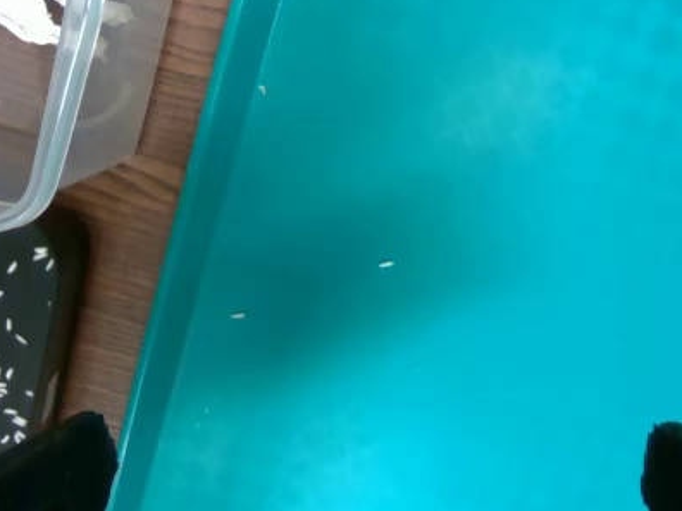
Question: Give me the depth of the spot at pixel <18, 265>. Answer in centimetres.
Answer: 26.8 centimetres.

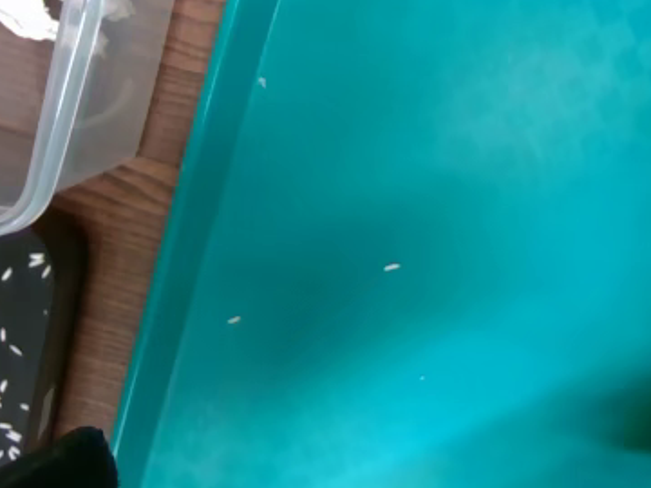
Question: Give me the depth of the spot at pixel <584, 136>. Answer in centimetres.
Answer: 24.2 centimetres.

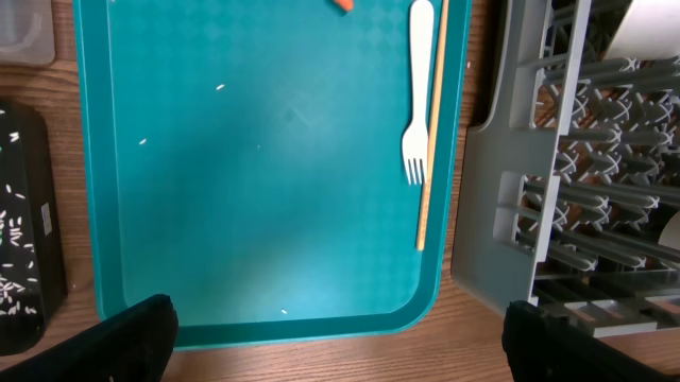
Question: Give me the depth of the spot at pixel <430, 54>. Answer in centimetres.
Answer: 30.8 centimetres.

